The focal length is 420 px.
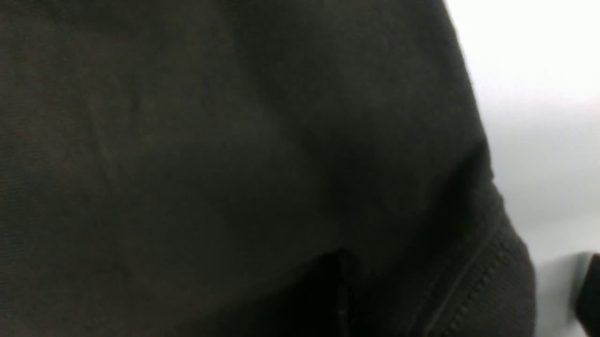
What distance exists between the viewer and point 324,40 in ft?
0.415

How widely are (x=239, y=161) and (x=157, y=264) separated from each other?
0.045 meters

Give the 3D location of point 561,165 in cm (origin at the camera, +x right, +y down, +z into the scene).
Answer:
(7.0, -0.3, 11.8)

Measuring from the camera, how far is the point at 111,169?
13.7 cm

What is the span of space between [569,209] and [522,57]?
1.77 inches

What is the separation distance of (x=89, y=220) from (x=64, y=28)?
6.0 centimetres

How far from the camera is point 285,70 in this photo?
129 millimetres

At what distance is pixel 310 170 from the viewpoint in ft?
0.439

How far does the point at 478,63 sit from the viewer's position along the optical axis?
4.52 inches

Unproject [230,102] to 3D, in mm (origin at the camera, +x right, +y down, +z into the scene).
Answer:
(-24, -23, 131)

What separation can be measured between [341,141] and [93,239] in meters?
0.089

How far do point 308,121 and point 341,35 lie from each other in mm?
27

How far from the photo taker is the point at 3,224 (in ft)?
0.457

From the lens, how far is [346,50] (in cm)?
12.6

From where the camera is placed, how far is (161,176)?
136 millimetres

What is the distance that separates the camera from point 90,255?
0.470 ft

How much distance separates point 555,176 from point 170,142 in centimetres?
11.3

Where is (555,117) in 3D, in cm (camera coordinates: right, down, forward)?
(6.7, -1.6, 11.5)
